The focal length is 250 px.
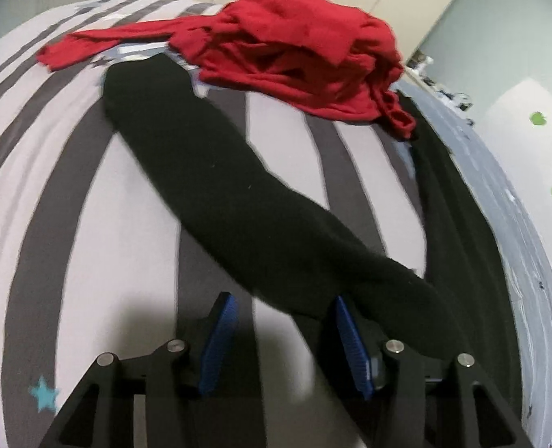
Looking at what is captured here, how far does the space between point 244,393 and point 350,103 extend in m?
0.288

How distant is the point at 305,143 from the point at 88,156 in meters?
0.160

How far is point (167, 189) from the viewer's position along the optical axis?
4.85 inches

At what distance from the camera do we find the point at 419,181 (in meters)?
0.242

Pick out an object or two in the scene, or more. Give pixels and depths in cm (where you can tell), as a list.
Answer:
- black sleeve (229, 193): 12.5 cm
- crumpled red garment (294, 48): 19.9 cm
- striped bedspread (90, 218): 9.9 cm
- small turquoise star (44, 397)

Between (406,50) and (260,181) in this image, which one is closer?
(260,181)

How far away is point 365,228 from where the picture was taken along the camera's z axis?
166 millimetres

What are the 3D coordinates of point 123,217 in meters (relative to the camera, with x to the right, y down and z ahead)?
(-0.075, -0.003, 0.105)

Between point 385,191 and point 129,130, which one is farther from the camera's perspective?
point 385,191

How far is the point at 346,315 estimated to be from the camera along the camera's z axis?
9.2cm

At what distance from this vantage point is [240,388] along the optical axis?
0.291 ft

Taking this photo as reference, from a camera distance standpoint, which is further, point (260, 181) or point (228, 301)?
point (260, 181)

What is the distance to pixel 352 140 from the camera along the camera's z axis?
22.9 cm

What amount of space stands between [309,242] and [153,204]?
0.081 metres

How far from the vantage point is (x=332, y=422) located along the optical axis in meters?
0.089

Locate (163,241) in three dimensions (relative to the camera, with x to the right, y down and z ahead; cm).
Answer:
(-5.2, 0.8, 10.8)

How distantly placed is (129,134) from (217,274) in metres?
0.108

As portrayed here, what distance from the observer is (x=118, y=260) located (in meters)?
0.094
